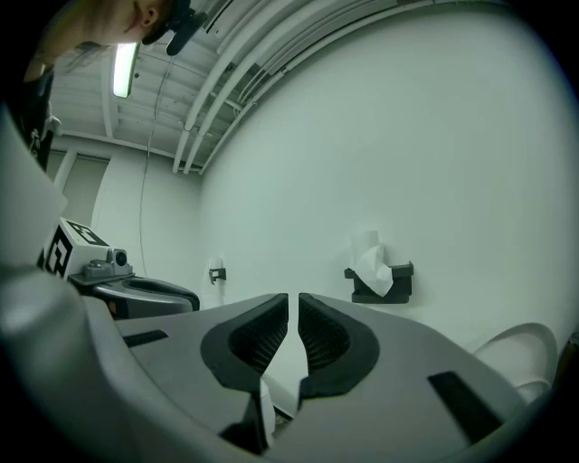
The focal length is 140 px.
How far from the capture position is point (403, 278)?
296 mm

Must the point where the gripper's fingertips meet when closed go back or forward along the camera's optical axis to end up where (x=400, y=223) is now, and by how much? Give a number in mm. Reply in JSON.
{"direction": "forward", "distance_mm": 219}

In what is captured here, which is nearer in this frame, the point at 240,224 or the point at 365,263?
the point at 365,263

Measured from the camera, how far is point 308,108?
0.589 meters

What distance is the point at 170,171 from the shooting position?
162.1 cm

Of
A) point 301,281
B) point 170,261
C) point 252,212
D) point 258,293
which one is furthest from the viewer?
point 170,261

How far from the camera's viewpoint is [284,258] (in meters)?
0.609

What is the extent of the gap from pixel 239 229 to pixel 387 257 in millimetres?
858

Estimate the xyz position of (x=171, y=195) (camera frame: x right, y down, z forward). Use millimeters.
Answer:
(-1737, -520, 1614)

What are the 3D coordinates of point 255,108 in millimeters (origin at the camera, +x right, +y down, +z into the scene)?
(-323, -1179, 1027)

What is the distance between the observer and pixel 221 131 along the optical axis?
154.2 cm

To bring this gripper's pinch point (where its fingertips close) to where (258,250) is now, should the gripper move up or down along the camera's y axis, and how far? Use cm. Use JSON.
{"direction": "down", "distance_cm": 5.3}

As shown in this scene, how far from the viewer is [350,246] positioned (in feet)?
1.380

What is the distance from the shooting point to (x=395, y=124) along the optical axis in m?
0.323

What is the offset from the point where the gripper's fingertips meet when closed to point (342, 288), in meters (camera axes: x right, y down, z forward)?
(0.185, 0.138, 0.315)

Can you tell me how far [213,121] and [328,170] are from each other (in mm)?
1864

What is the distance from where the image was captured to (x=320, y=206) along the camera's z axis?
508mm

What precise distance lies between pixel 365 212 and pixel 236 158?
1165 millimetres

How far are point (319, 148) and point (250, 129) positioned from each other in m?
0.861

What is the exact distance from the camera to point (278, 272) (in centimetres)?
62.7

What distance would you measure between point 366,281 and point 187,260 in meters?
2.135

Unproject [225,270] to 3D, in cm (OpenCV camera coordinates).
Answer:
(-51.3, 32.2, 102.1)

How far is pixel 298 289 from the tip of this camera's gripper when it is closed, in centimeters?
47.7

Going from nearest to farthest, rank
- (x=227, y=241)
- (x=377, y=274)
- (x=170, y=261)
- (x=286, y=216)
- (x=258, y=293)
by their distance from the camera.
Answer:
(x=377, y=274), (x=286, y=216), (x=258, y=293), (x=227, y=241), (x=170, y=261)

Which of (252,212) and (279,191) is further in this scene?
(252,212)

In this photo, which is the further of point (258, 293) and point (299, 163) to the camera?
point (258, 293)

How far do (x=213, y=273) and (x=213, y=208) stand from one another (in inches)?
27.74
